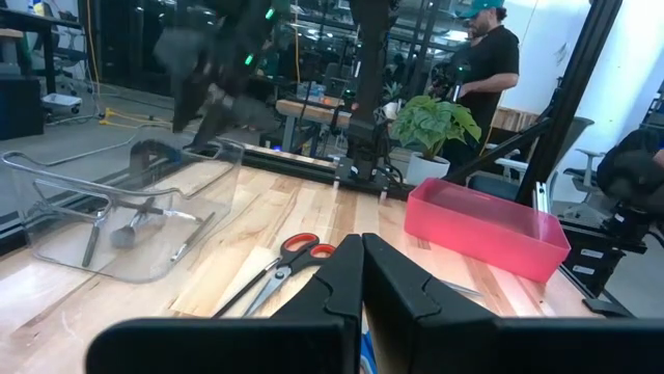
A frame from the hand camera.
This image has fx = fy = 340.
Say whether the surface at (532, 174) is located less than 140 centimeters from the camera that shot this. yes
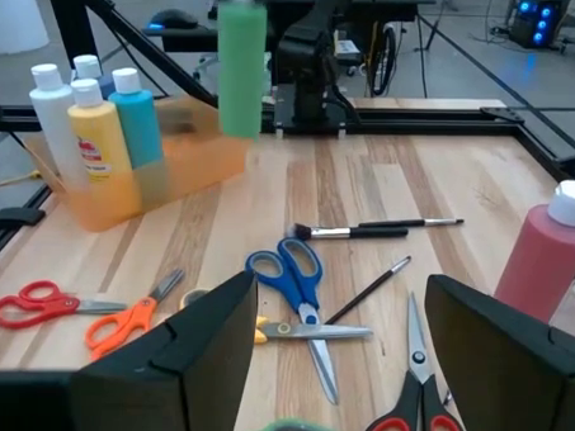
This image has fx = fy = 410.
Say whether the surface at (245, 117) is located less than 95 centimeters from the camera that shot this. yes
